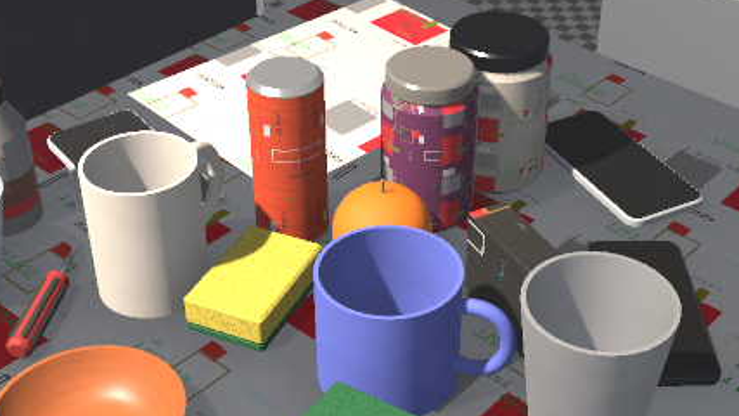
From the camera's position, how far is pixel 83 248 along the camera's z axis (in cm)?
88.5

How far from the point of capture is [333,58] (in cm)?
111.4

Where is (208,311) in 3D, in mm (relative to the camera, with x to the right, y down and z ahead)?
(-104, 67, 793)

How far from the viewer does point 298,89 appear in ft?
2.643

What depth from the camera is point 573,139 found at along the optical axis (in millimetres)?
985

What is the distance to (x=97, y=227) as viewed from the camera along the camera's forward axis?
790 mm

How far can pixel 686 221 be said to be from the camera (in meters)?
0.906

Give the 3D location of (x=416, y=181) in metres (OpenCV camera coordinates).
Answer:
(0.034, -0.019, 0.863)

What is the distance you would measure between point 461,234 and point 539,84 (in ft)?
0.413

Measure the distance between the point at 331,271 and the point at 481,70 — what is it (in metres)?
0.208

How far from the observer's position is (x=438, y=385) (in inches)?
29.13

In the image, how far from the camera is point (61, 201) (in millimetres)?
932

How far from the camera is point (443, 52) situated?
2.826ft

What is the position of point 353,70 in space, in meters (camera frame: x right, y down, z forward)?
(-0.014, -0.125, 1.095)
